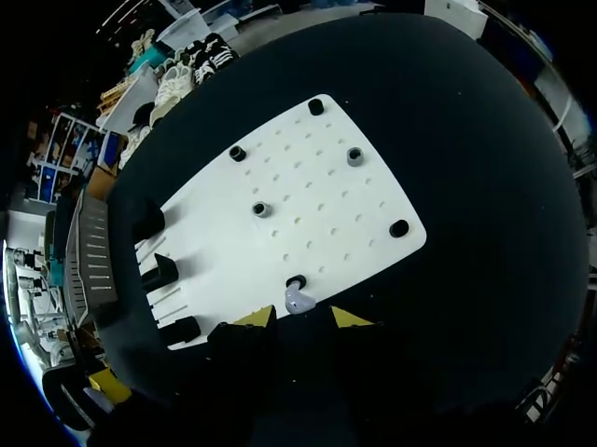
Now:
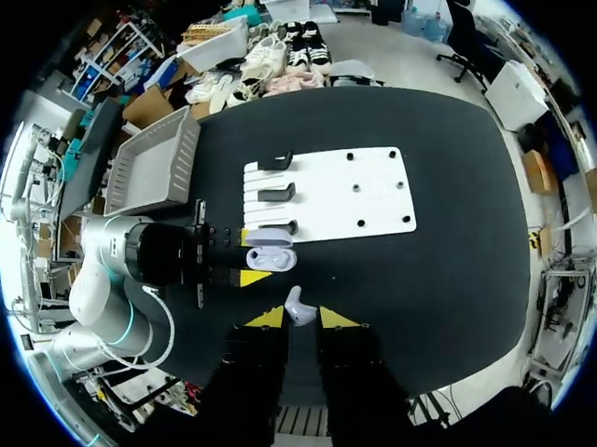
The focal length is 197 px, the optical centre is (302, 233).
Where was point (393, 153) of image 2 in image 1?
[316, 103]
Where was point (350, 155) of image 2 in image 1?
[236, 151]
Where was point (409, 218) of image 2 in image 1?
[404, 223]
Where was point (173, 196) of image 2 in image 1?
[97, 301]
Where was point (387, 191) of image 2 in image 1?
[334, 183]
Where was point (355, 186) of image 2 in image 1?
[259, 208]
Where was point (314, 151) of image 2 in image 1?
[192, 176]
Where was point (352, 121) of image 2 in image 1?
[239, 99]
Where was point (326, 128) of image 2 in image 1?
[206, 130]
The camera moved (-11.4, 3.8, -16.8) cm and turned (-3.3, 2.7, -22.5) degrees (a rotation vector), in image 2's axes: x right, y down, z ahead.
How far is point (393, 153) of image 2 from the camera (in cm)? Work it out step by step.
Match in image 1: (316, 103)
Lens distortion: too large to triangulate
Depth by eye ≈ 30.9 cm
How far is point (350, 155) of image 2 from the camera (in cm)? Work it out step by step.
Match in image 1: (236, 151)
Lens distortion: too large to triangulate
Depth by eye ≈ 31.7 cm
